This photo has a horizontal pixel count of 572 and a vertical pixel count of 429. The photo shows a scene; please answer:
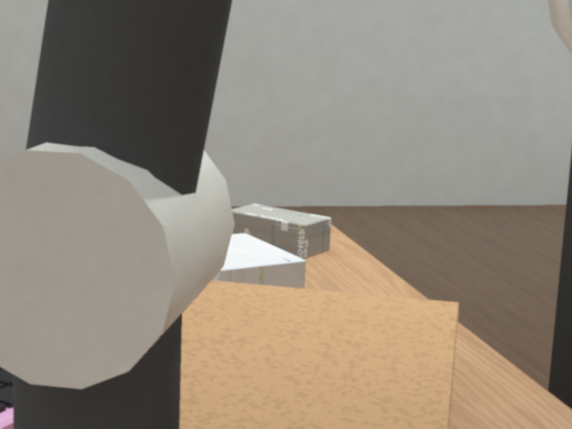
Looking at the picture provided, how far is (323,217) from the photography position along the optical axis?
3.007ft

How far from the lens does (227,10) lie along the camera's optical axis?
13.50 inches

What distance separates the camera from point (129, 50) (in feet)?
1.059

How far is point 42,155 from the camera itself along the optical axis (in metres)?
0.320

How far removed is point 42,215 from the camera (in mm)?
324

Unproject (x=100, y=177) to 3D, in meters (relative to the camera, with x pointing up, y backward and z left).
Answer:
(0.011, -0.319, 0.053)

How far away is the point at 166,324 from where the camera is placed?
327 millimetres

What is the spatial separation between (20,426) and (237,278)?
0.400m

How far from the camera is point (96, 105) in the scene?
12.88 inches

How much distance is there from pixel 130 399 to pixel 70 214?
0.219 ft

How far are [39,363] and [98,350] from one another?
20mm

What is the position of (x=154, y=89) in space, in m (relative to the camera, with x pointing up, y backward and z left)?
(0.037, -0.328, 0.039)

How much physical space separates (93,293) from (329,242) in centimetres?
60.3

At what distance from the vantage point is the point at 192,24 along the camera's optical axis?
0.328m

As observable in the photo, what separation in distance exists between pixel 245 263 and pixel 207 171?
38.9 cm

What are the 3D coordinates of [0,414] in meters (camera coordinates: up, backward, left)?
(-0.095, -0.525, 0.135)

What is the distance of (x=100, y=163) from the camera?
0.319 metres
